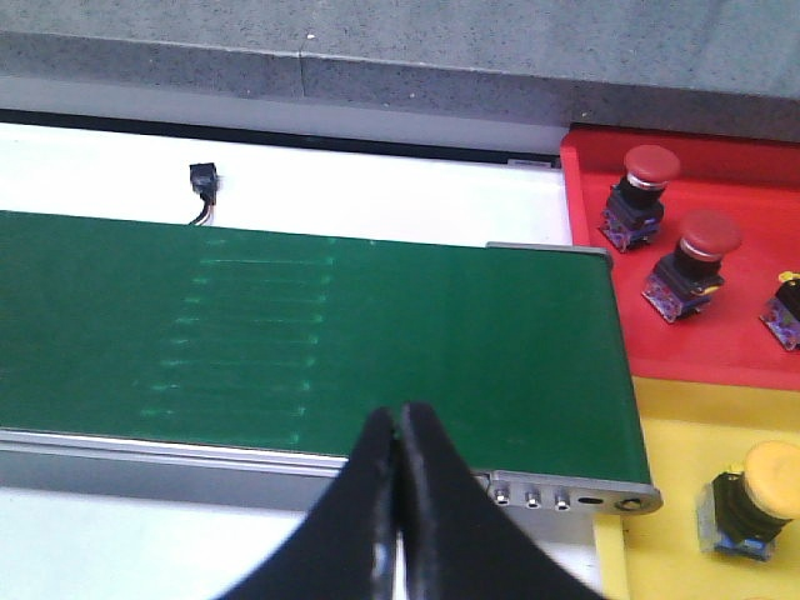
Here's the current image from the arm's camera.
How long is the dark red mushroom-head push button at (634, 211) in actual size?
8.1 centimetres
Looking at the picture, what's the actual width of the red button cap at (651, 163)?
3.6 centimetres
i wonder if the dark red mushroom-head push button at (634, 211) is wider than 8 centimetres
no
